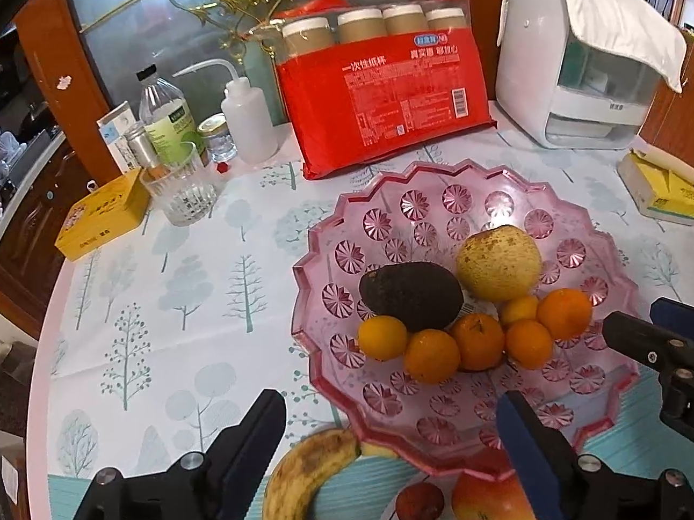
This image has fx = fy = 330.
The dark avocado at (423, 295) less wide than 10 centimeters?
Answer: Yes
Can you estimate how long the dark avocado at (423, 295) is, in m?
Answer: Around 0.076 meters, longest side.
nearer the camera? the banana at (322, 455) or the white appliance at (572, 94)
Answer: That would be the banana.
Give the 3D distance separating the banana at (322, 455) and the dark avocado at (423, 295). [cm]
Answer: About 13.4 centimeters, straight-line.
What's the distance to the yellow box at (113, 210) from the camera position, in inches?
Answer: It's roughly 13.2 inches from the lens.
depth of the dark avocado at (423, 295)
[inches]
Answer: It's about 9.3 inches away.
